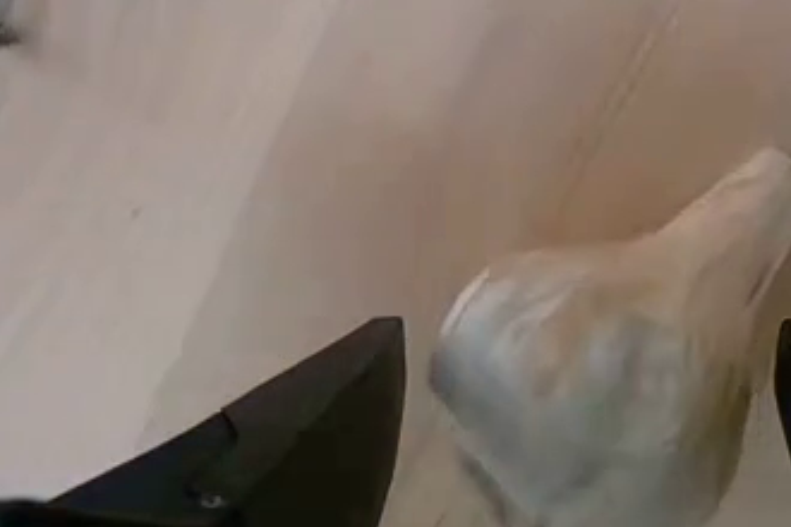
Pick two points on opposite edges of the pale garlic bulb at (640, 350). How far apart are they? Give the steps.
Actual size ~ 4.3 cm
Opposite edges: (595, 244), (711, 515)
Apparent size = sqrt((711 - 595)**2 + (515 - 244)**2) = 295 px
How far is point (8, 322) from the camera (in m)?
0.153
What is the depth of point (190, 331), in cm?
15.0
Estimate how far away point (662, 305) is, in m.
0.101
